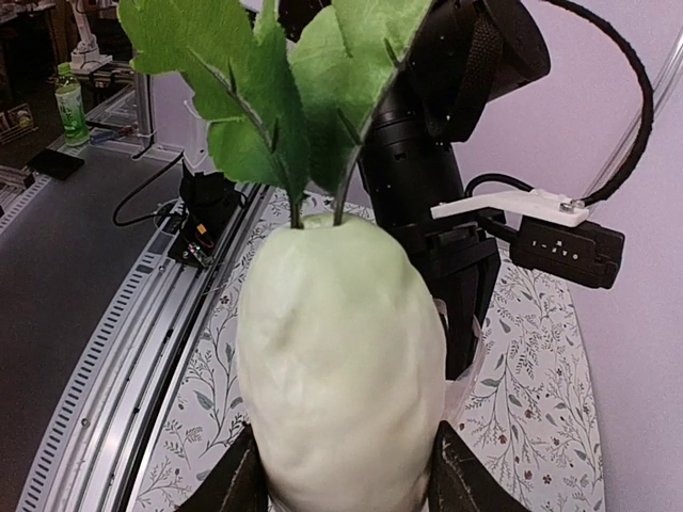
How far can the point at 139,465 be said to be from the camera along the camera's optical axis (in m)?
0.344

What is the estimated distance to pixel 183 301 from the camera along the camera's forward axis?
51.8 cm

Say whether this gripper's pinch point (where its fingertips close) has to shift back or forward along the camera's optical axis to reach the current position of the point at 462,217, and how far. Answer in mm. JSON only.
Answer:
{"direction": "forward", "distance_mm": 86}

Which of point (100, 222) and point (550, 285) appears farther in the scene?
point (550, 285)

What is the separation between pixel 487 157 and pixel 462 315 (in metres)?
0.603

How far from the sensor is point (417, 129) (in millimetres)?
189

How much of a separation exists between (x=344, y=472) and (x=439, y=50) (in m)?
0.167

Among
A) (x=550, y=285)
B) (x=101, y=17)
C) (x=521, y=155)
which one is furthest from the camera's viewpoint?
(x=101, y=17)

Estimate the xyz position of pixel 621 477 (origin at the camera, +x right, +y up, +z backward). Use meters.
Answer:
(0.471, -0.379, -0.407)

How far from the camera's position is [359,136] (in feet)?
0.266

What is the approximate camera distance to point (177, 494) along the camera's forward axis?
33.5cm

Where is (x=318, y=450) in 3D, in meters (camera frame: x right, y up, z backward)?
(-0.005, -0.040, -0.066)

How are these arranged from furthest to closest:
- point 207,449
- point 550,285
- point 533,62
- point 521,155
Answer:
point 550,285
point 521,155
point 207,449
point 533,62

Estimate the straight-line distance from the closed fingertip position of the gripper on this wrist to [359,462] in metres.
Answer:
0.029

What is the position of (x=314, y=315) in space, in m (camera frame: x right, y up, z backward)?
(-0.006, -0.012, -0.068)

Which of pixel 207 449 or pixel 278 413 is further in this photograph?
pixel 207 449

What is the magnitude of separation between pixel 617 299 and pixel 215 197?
2.502ft

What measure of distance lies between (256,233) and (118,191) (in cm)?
31.4

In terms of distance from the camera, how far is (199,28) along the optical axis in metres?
0.061

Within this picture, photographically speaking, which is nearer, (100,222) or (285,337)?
(285,337)

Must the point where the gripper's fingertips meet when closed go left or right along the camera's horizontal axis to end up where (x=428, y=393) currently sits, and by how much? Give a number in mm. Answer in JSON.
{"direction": "right", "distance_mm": 18}

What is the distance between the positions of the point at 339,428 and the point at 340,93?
7.5 cm

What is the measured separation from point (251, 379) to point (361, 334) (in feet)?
0.088

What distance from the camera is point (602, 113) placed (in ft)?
1.865

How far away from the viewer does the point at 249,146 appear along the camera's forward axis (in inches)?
3.36

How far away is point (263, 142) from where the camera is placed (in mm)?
81

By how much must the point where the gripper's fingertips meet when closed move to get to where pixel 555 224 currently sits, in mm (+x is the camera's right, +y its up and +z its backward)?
(92, 65, -48)
